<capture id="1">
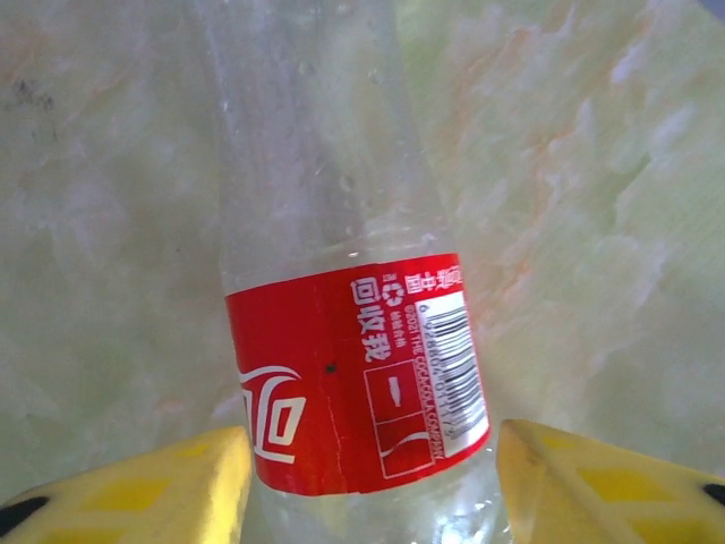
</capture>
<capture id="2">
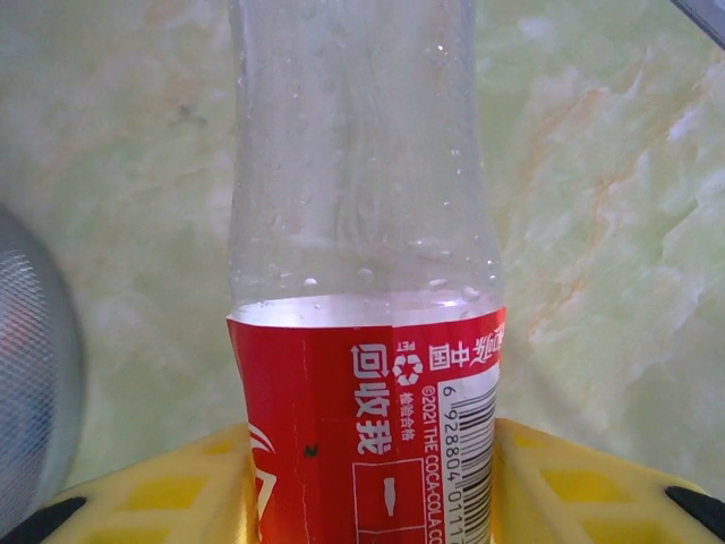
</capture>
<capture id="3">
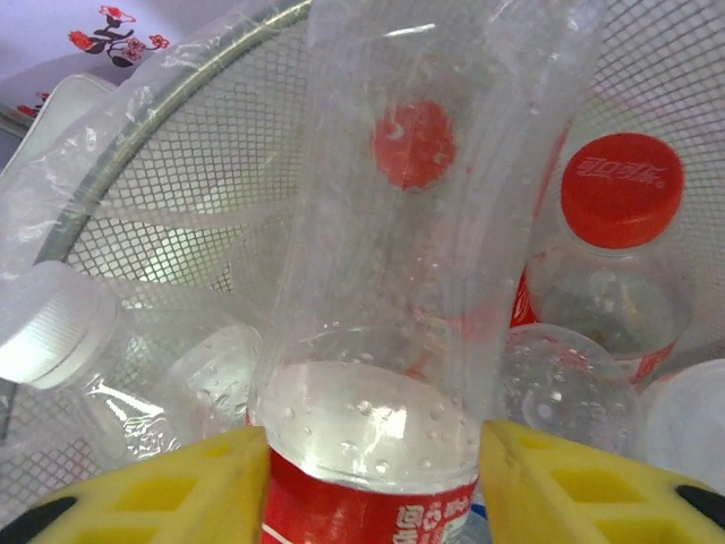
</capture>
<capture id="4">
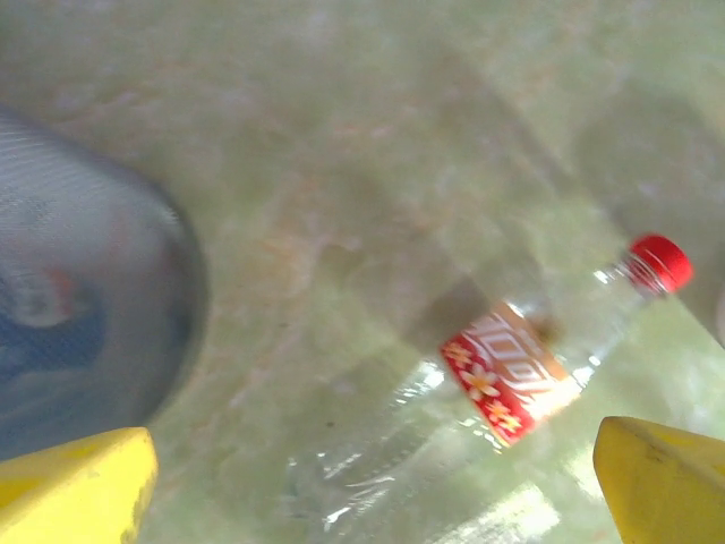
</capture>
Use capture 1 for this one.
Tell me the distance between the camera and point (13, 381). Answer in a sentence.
That's 6.5 in.
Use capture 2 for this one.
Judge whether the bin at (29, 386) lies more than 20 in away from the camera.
no
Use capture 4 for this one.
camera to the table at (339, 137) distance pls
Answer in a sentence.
It's 11.8 in away.
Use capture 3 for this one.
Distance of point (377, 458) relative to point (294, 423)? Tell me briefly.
Somewhere around 0.7 in.
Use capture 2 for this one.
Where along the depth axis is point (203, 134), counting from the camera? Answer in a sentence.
The depth is 8.4 in.
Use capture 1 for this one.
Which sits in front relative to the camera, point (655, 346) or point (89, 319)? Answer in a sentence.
It's point (655, 346).
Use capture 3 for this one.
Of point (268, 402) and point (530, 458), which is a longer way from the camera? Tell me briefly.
Looks like point (268, 402).
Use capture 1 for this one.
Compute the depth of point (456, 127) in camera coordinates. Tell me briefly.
Somewhere near 5.9 in.
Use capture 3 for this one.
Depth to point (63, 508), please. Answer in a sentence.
I'd say 2.4 in.
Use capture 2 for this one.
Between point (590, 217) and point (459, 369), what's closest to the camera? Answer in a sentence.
Point (459, 369) is in front.
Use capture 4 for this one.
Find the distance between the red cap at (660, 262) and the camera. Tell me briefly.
Around 8.5 in.
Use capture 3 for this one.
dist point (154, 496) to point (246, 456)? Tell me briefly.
Looks like 0.6 in.
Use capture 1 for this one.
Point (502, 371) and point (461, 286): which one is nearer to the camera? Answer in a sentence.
Point (461, 286) is closest.
